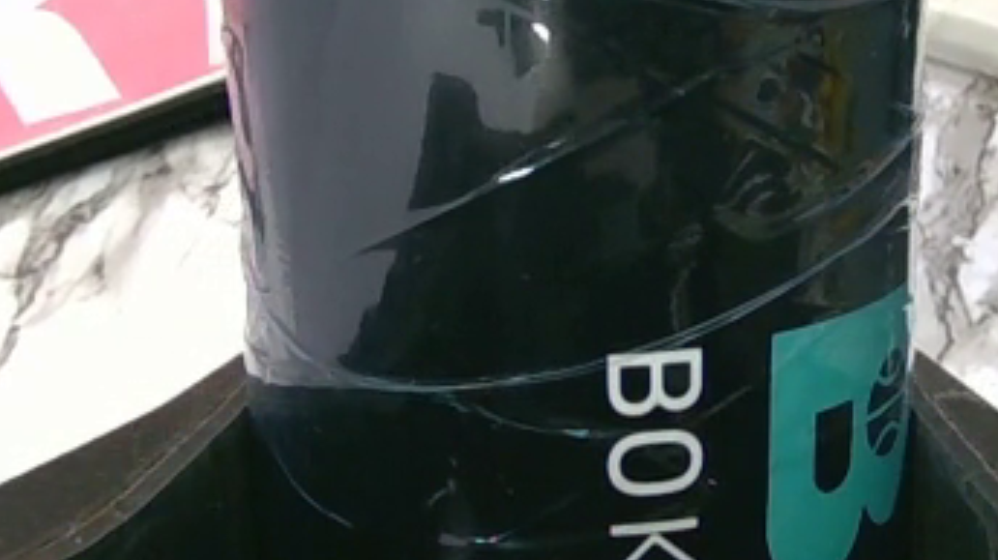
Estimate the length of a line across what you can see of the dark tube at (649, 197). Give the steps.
Physical size ≈ 5.6 cm
Edge pixels: (245, 197), (909, 197)
Size in the image = 909 - 245 = 664 px
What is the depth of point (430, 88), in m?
0.081
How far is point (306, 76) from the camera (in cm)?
8.6
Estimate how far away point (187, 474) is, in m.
0.098
